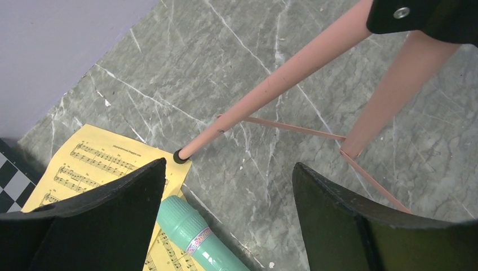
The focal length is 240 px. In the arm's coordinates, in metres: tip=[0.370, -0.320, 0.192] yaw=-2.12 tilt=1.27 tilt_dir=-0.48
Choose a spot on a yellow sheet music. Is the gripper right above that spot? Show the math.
Yellow sheet music: pixel (98, 155)
Going straight down, the gripper lands at: (263, 200)
Gap right in the picture ≈ -0.246 m
Gap up in the picture ≈ 0.068 m
Picture right, in the arm's axes = (cos(yaw), sin(yaw)) = (cos(-2.12), sin(-2.12)) = (-0.522, -0.853)
Picture up, in the arm's axes = (-sin(yaw), cos(yaw)) = (0.853, -0.522)
Move = gap right × picture right + gap up × picture up = -0.246 × (-0.522, -0.853) + 0.068 × (0.853, -0.522) = (0.186, 0.174) m
Target = tip + move = (0.370, -0.320) + (0.186, 0.174) = (0.556, -0.146) m
Distance to move = √(0.186² + 0.174²) = 0.255 m
Lined up (within 0.02 m)? 0.255 ≥ 0.02, so no
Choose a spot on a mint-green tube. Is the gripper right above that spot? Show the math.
Mint-green tube: pixel (181, 222)
Going straight down, the gripper lands at: (263, 200)
Gap right in the picture ≈ -0.091 m
Gap up in the picture ≈ -0.028 m
Picture right, in the arm's axes = (cos(yaw), sin(yaw)) = (cos(-2.12), sin(-2.12)) = (-0.522, -0.853)
Picture up, in the arm's axes = (-sin(yaw), cos(yaw)) = (0.853, -0.522)
Move = gap right × picture right + gap up × picture up = -0.091 × (-0.522, -0.853) + (-0.028) × (0.853, -0.522) = (0.024, 0.092) m
Target = tip + move = (0.370, -0.320) + (0.024, 0.092) = (0.394, -0.228) m
Distance to move = √(0.024² + 0.092²) = 0.095 m
Lined up (within 0.02 m)? 0.095 ≥ 0.02, so no
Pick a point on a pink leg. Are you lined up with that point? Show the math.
Pink leg: pixel (337, 44)
Going straight down, the gripper lands at: (263, 200)
Gap right in the picture ≈ 0.061 m
Gap up in the picture ≈ 0.036 m
Picture right, in the arm's axes = (cos(yaw), sin(yaw)) = (cos(-2.12), sin(-2.12)) = (-0.522, -0.853)
Picture up, in the arm's axes = (-sin(yaw), cos(yaw)) = (0.853, -0.522)
Move = gap right × picture right + gap up × picture up = 0.061 × (-0.522, -0.853) + 0.036 × (0.853, -0.522) = (-0.001, -0.071) m
Target = tip + move = (0.370, -0.320) + (-0.001, -0.071) = (0.369, -0.391) m
Distance to move = √((-0.001)² + (-0.071)²) = 0.071 m
Lined up (within 0.02 m)? 0.071 ≥ 0.02, so no
